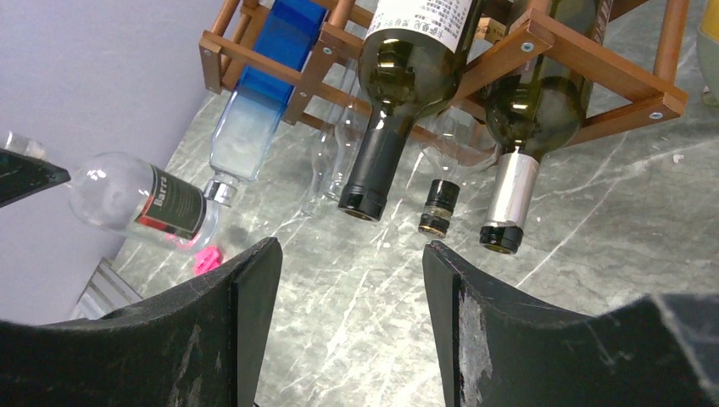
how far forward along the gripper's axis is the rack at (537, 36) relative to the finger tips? approximately 0.132 metres
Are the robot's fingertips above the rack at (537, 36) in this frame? no
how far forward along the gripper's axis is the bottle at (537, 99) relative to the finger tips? approximately 0.144 metres
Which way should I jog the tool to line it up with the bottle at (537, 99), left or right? right
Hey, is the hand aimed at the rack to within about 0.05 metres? no
